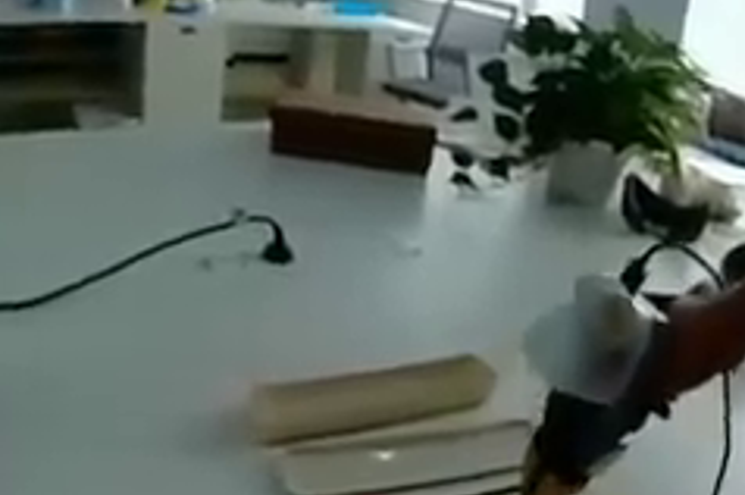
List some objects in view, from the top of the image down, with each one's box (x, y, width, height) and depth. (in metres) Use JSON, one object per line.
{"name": "green potted plant", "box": [479, 9, 228, 195], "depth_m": 1.099}
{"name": "brown wooden box", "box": [269, 94, 169, 81], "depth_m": 1.195}

